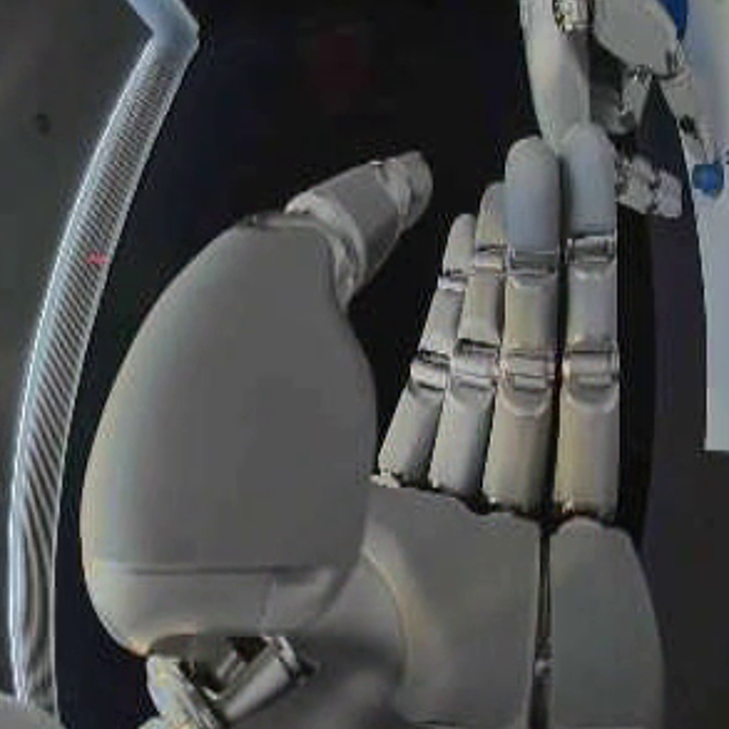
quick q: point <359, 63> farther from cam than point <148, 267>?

no

